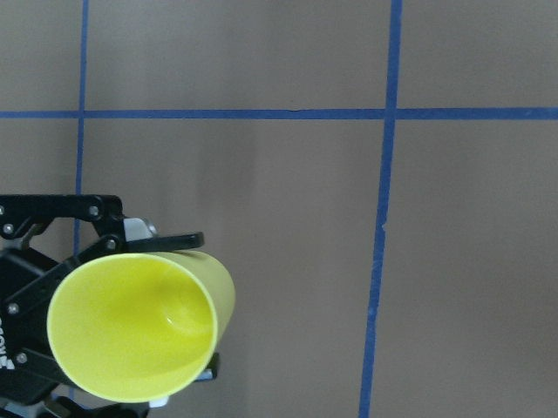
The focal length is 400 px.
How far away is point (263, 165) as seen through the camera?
422 mm

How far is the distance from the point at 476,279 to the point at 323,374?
0.174m

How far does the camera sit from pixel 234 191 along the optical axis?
43.7 centimetres

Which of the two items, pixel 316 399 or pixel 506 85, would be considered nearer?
pixel 506 85

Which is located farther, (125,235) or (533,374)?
(533,374)

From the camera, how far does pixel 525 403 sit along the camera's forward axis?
33.1 centimetres

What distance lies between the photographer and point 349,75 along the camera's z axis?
382 millimetres

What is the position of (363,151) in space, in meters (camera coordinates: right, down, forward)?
(0.079, -0.053, 0.379)

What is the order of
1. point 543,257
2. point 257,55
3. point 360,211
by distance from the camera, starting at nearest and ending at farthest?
point 543,257 → point 360,211 → point 257,55

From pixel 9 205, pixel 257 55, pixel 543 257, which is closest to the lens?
pixel 9 205

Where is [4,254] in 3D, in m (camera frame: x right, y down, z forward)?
(-0.144, 0.025, 0.210)

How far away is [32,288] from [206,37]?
33.8 centimetres

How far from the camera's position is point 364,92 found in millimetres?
377

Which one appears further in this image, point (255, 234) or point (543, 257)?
point (255, 234)

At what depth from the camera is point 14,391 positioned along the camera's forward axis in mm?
209

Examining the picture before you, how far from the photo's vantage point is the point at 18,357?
0.207 metres

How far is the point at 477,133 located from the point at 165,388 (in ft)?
1.002

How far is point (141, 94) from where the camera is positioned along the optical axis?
0.486 meters

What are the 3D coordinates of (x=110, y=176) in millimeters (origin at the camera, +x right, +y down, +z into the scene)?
(-215, -40, 511)

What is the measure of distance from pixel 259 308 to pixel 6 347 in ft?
0.837

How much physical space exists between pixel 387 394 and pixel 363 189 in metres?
0.193

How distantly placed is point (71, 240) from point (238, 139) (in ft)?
0.941

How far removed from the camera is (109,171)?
51.1cm
